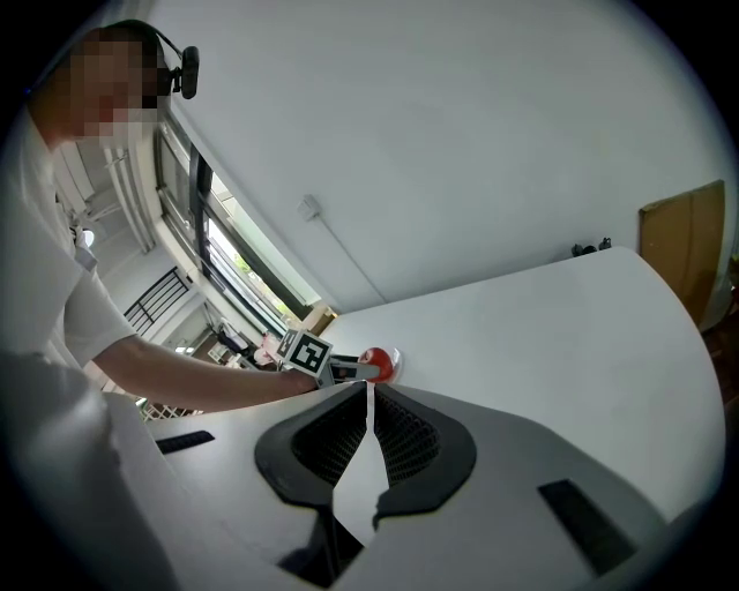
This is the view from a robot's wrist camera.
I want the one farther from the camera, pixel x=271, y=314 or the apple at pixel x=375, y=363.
pixel x=271, y=314

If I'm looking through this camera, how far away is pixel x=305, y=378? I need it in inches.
10.8 inches

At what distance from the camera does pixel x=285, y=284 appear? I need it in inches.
65.6 inches

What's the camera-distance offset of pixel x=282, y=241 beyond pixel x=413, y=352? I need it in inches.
17.1 inches

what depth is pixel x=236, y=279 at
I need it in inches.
83.9 inches

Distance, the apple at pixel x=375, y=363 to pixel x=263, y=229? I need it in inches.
34.7 inches

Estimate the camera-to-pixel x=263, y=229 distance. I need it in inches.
31.8 inches

